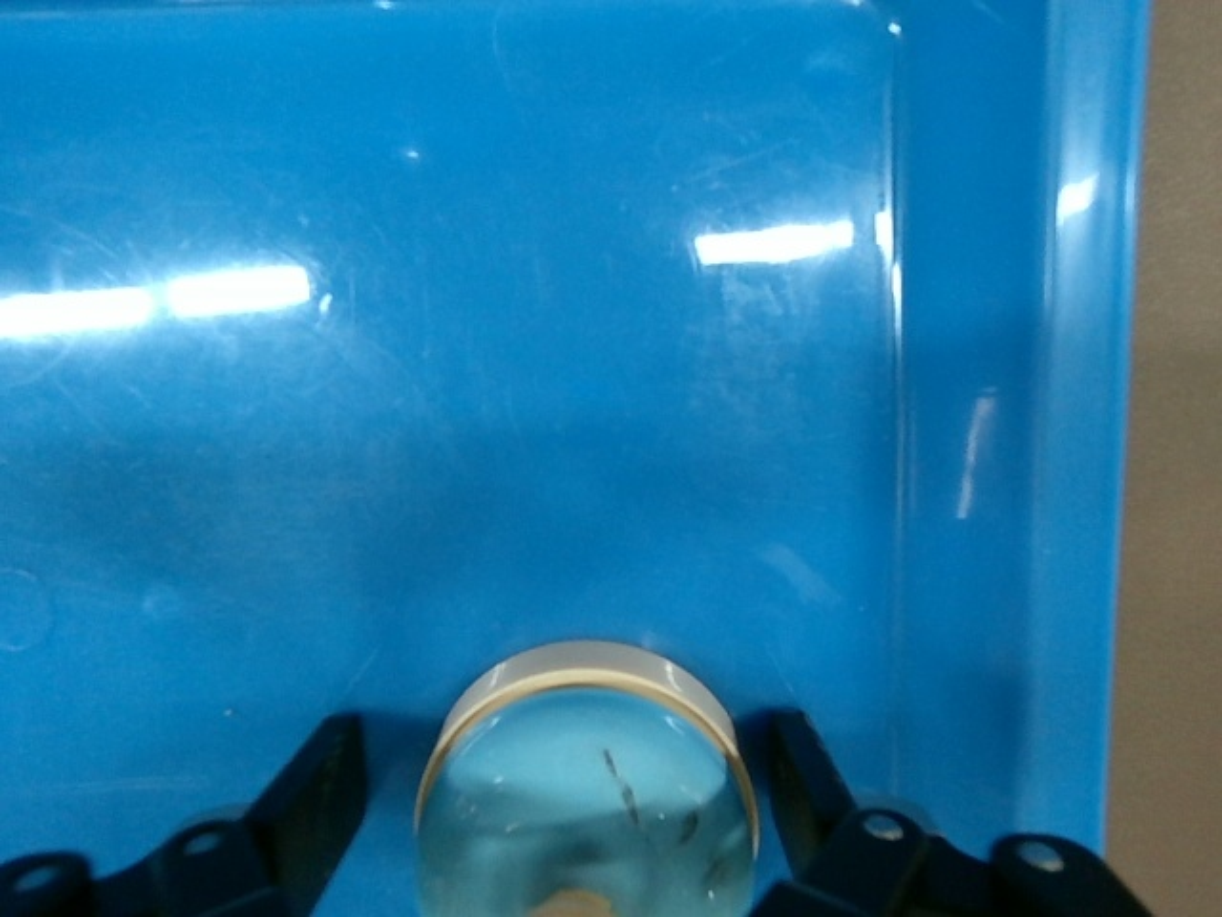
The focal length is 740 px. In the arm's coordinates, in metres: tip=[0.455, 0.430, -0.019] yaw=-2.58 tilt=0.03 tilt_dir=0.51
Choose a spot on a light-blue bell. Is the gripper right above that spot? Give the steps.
Light-blue bell: at (589, 774)
Spot straight below the gripper: (566, 730)
Offset right in the image ≈ 0.008 m
Offset up in the image ≈ 0.015 m (measured in the arm's xy plane; from this camera angle, the point appears below the landing spot)
Image right, in the arm's axes = (cos(yaw), sin(yaw)) = (cos(-2.58), sin(-2.58)) = (-0.846, -0.533)
Image up, in the arm's axes = (-sin(yaw), cos(yaw)) = (0.533, -0.846)
Move = offset right · image right + offset up · image up = 0.008 · (-0.846, -0.533) + 0.015 · (0.533, -0.846) = (0.001, -0.017) m
Goal = tip + move = (0.455, 0.430) + (0.001, -0.017) = (0.456, 0.413) m
Distance to move = √(0.001² + (-0.017)²) = 0.017 m
Lined up (within 0.02 m)? 0.017 < 0.02, so yes
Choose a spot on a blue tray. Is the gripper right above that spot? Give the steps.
Blue tray: at (575, 344)
Spot straight below the gripper: (566, 730)
Offset right in the image ≈ 0.006 m
Offset up in the image ≈ 0.084 m
Image right, in the arm's axes = (cos(yaw), sin(yaw)) = (cos(-2.58), sin(-2.58)) = (-0.846, -0.533)
Image up, in the arm's axes = (-sin(yaw), cos(yaw)) = (0.533, -0.846)
Move = offset right · image right + offset up · image up = 0.006 · (-0.846, -0.533) + 0.084 · (0.533, -0.846) = (0.040, -0.074) m
Goal = tip + move = (0.455, 0.430) + (0.040, -0.074) = (0.495, 0.356) m
Distance to move = √(0.040² + (-0.074)²) = 0.084 m
Lined up (within 0.02 m)? 0.084 ≥ 0.02, so no
